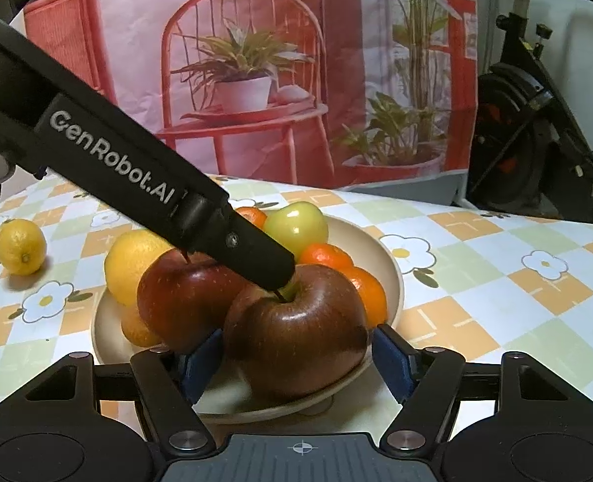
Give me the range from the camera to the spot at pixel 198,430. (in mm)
60 mm.
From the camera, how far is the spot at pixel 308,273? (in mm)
140 mm.
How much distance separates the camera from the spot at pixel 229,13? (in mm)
759 mm.
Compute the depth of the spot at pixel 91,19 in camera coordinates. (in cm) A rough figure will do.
66 cm.
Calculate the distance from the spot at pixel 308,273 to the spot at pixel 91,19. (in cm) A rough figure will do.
90 cm.
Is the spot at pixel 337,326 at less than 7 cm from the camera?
No.
